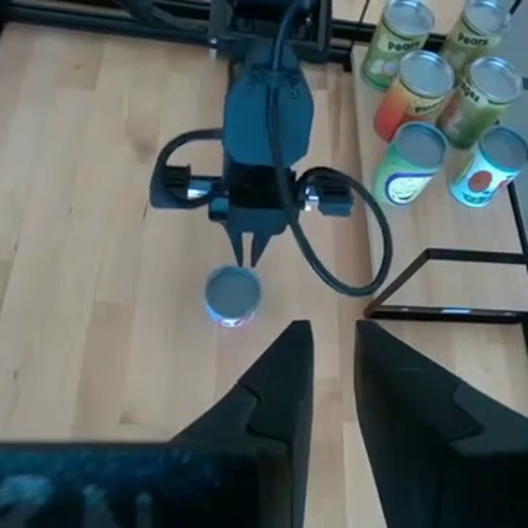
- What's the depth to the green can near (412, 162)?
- 52.3 centimetres
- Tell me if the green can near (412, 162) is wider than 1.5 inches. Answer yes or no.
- yes
